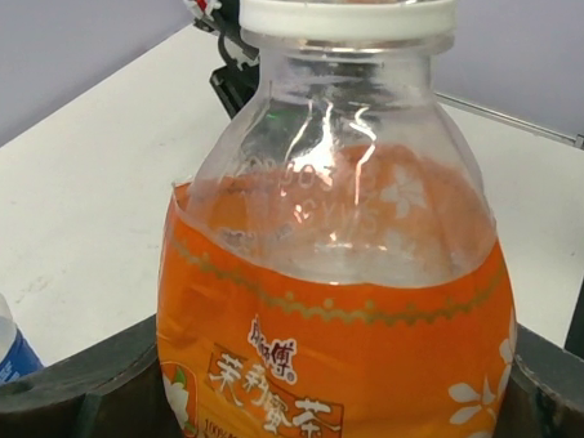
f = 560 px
**Question:** How far from the point at x=151, y=432 is the point at x=355, y=376? (in mm) No need to be exact.
**Answer:** 38 mm

**Question:** Estimate depth: the point at x=123, y=342. (in mm) No need to be exact.
**Answer:** 99 mm

**Question:** Straight-line distance, the point at x=199, y=68 to the point at x=21, y=336? (in mm) No need to be exact.
**Answer:** 558 mm

**Question:** How far would I have to move to get from the point at x=10, y=321 to the point at x=123, y=342 in a straight line? (in mm) No need to be exact.
**Answer:** 321 mm

